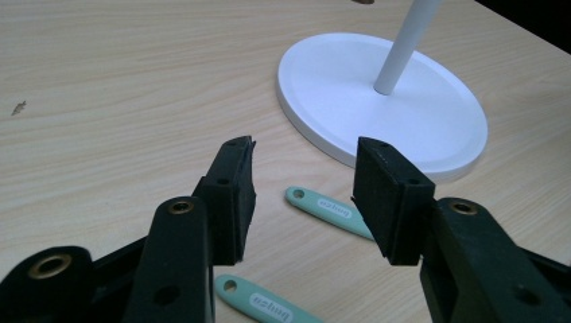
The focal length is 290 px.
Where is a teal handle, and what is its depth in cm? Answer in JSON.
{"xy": [319, 205], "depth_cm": 19.7}
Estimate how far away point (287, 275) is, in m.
0.172
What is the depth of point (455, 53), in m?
0.392
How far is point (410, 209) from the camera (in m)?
0.080
